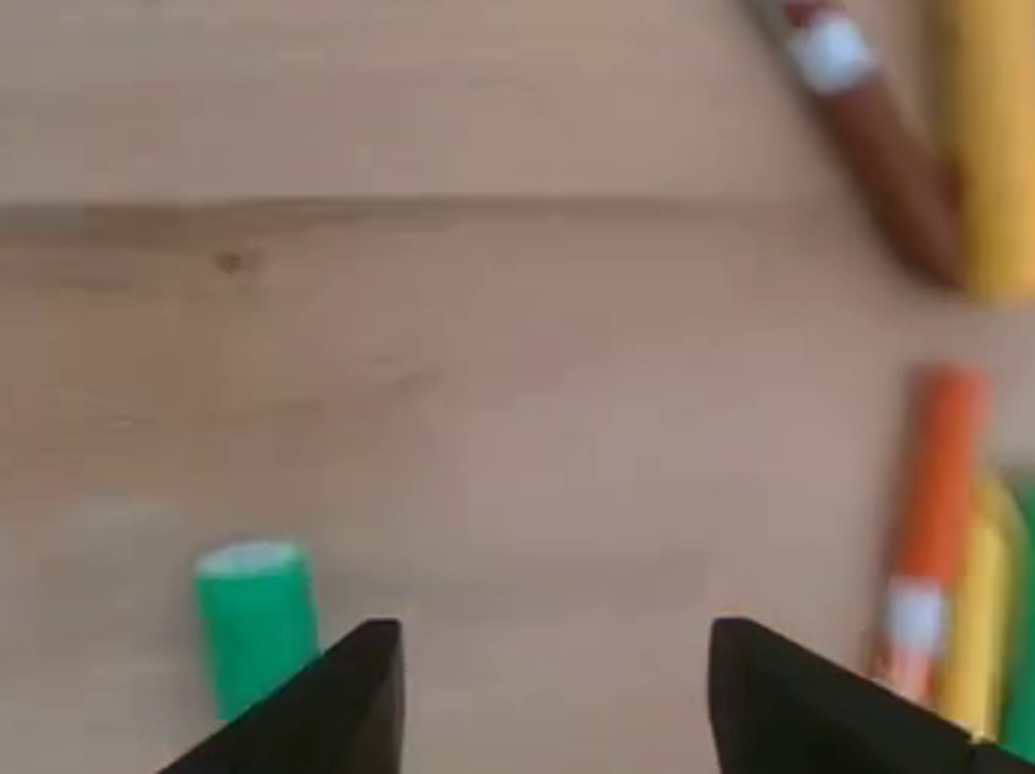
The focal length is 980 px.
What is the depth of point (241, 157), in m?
0.153
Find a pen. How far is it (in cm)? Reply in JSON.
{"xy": [898, 175], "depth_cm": 18.4}
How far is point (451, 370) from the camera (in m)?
0.171
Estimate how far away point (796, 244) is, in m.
0.189
